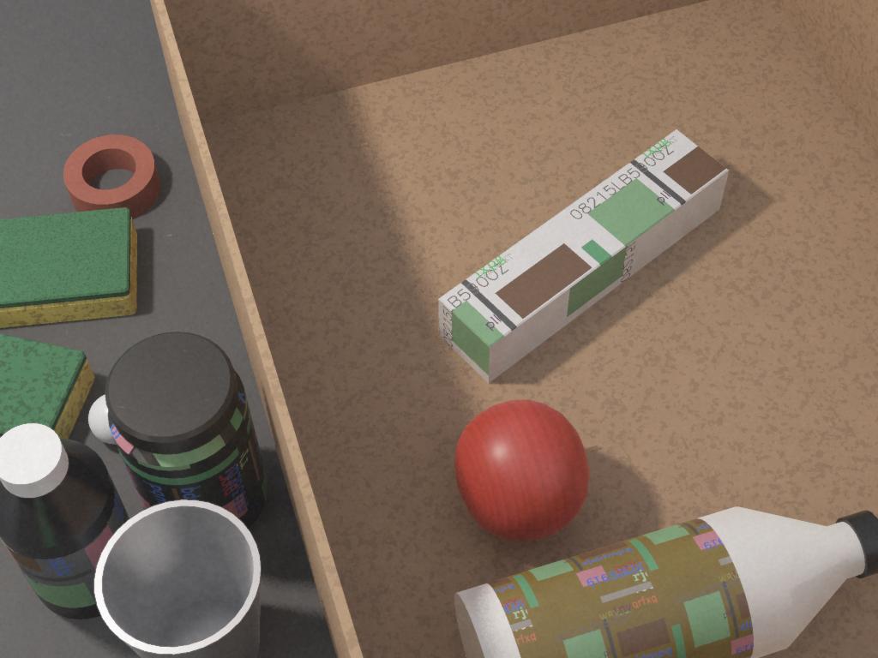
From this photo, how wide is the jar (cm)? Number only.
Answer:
6.2
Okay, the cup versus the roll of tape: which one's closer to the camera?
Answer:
cup
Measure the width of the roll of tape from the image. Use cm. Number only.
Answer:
5.7
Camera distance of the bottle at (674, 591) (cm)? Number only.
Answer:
61.9
